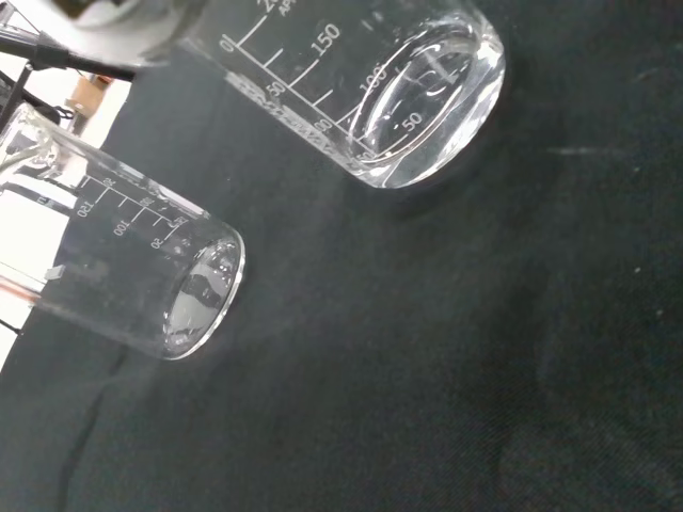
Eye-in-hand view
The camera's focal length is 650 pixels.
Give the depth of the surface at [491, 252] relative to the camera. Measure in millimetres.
About 167 millimetres from the camera.
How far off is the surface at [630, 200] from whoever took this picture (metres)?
It's 0.143 metres away.
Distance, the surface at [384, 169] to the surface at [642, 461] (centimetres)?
roughly 11.4 centimetres
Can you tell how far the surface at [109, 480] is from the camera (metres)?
Close to 0.264 metres.
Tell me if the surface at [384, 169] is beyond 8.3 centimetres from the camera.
yes
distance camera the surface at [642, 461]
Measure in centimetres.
It's roughly 11.5 centimetres from the lens.
